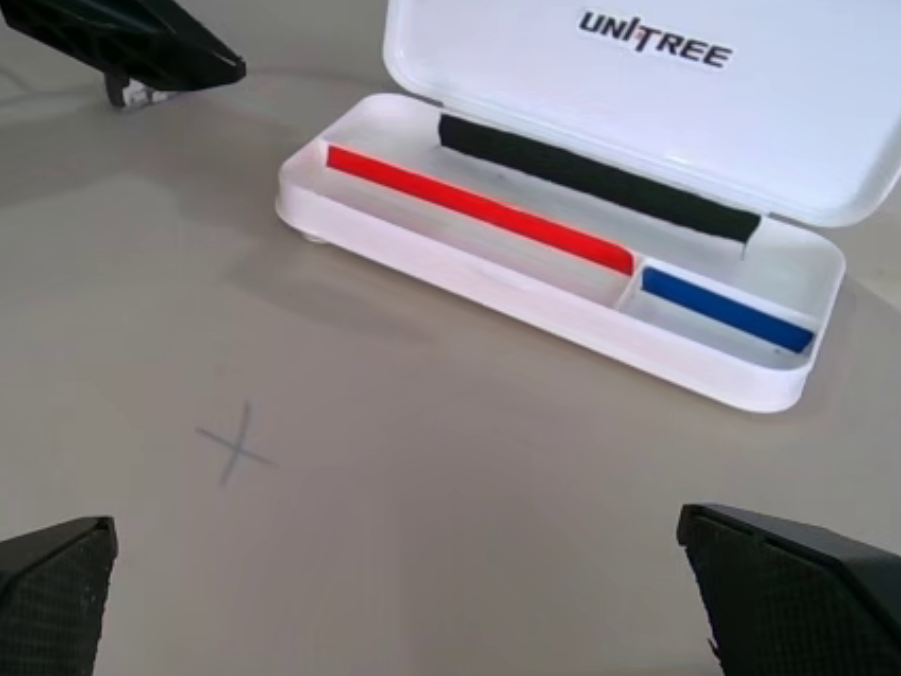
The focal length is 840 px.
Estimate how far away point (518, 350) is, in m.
0.287
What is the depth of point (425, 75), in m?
0.345
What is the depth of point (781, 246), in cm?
31.6
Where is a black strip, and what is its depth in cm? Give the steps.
Position in the image: (590, 181)
Edges: (440, 127), (752, 231)
Span in pixels = sqrt((752 - 440)^2 + (231 - 127)^2) = 329 px
Physical span ≈ 13.2 cm
Distance = focal length * physical span / span in pixels = 840 * 13.2 / 329 = 33.7 cm
